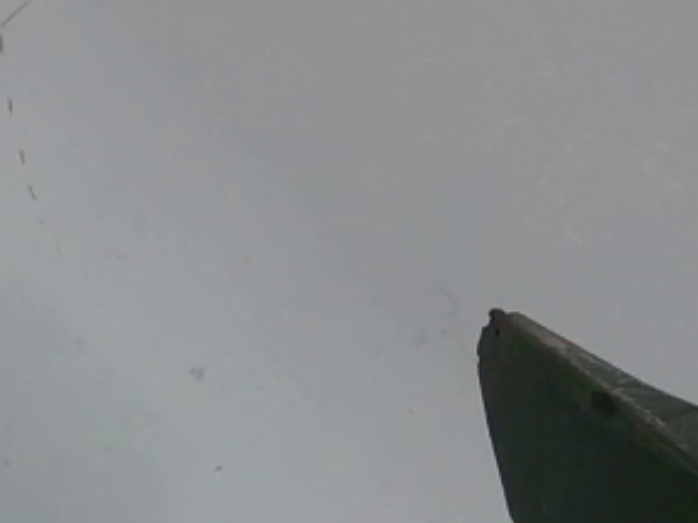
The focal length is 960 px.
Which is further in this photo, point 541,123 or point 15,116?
point 541,123

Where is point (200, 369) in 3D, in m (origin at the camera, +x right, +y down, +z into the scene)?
(-0.044, 0.032, 0.283)

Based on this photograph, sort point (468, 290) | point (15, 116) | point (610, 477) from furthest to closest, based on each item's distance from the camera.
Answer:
point (468, 290)
point (15, 116)
point (610, 477)

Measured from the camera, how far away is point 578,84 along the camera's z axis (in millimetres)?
306

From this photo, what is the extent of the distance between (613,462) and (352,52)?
0.681 feet

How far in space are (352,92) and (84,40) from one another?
3.26 inches

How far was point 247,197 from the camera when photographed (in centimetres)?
28.7

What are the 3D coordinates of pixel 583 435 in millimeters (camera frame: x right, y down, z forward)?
(26, 20, 114)

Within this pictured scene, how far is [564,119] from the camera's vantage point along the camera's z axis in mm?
304

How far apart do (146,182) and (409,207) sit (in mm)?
80

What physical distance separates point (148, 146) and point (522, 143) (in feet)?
0.373

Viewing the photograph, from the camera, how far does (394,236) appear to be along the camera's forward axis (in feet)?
0.965

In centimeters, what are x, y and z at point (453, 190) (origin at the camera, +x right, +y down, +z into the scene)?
(3.1, -2.2, 29.8)

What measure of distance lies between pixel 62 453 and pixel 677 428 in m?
0.212

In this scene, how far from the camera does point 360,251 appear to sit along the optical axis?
0.292 metres

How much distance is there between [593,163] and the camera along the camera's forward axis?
1.003ft

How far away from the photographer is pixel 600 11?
0.308 meters

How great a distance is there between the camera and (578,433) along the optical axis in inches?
4.53

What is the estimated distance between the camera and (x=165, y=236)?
0.282 meters

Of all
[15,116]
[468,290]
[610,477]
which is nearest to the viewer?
[610,477]

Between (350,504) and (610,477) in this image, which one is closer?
(610,477)

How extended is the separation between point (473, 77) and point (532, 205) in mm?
43

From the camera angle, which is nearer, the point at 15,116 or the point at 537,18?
the point at 15,116
